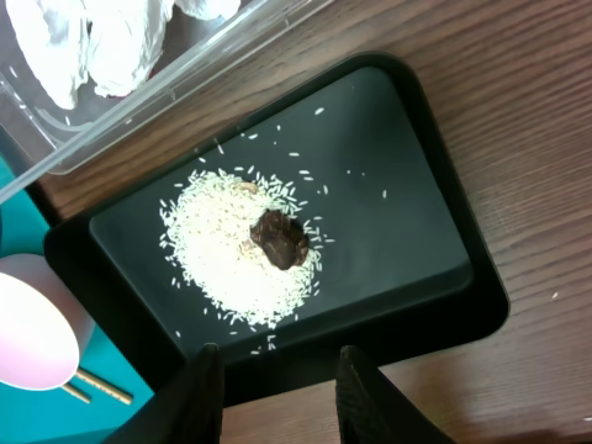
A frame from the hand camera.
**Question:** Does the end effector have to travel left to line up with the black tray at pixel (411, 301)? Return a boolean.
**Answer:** false

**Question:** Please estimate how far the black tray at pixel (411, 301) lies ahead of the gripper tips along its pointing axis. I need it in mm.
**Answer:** 168 mm

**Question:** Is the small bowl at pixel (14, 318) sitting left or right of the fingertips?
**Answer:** left

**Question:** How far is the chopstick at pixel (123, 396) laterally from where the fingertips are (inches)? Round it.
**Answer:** left: 6 in

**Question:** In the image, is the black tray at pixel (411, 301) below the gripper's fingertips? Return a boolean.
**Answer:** false

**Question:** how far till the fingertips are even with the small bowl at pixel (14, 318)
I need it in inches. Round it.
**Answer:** 7 in

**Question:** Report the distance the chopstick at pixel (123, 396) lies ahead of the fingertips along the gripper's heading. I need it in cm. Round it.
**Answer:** 21 cm

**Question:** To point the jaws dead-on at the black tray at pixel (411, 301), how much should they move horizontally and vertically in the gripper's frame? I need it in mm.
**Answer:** right: 96 mm, down: 102 mm

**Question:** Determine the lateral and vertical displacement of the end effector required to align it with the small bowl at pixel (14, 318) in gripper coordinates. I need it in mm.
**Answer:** left: 203 mm, down: 123 mm

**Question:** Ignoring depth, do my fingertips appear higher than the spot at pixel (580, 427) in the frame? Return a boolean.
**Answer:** true

